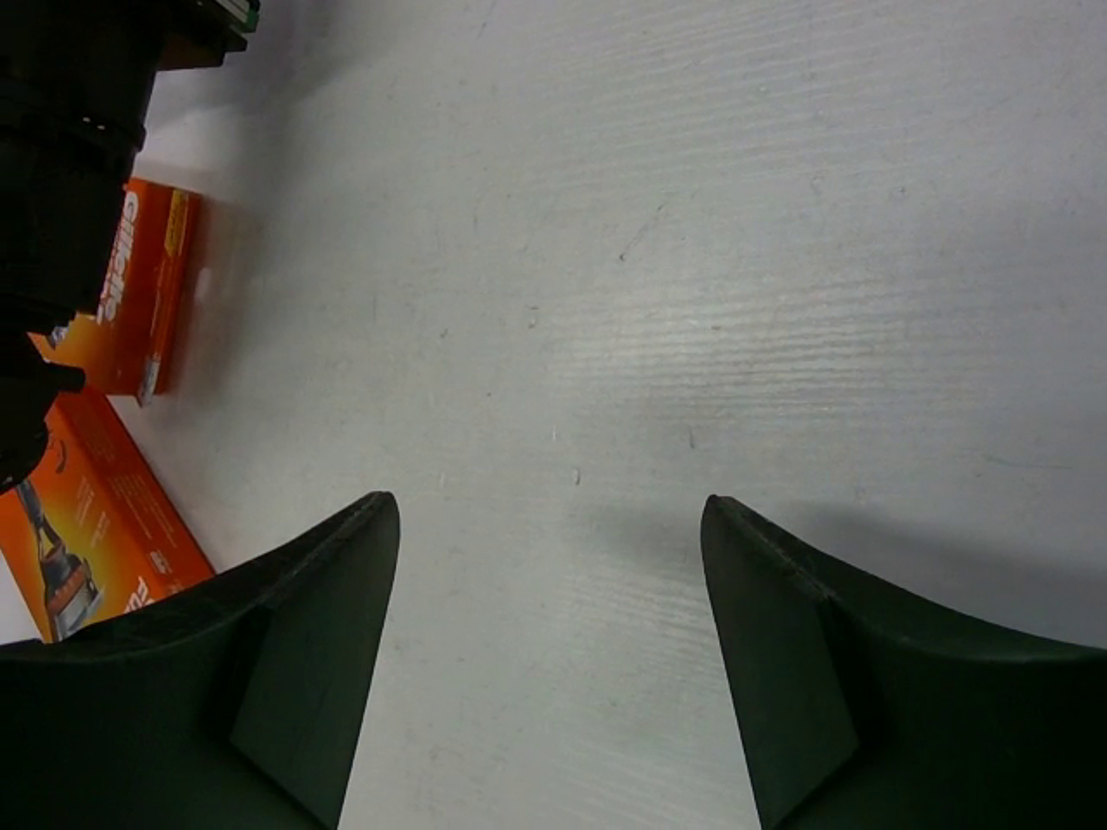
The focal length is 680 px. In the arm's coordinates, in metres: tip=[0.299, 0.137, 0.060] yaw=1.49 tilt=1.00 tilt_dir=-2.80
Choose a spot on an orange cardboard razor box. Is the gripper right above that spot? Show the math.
Orange cardboard razor box: at (97, 545)
Going straight down, the gripper lands at: (648, 477)
Gap right in the image ≈ -0.263 m
Gap up in the image ≈ -0.043 m
Image right, in the arm's axes = (cos(yaw), sin(yaw)) = (cos(1.49), sin(1.49)) = (0.081, 0.997)
Image up, in the arm's axes = (-sin(yaw), cos(yaw)) = (-0.997, 0.081)
Move = gap right × image right + gap up × image up = -0.263 × (0.081, 0.997) + (-0.043) × (-0.997, 0.081) = (0.022, -0.266) m
Goal = tip + move = (0.299, 0.137) + (0.022, -0.266) = (0.321, -0.129) m
Length of the move = √(0.022² + (-0.266)²) = 0.267 m
Lined up (within 0.02 m)? 0.267 ≥ 0.02, so no
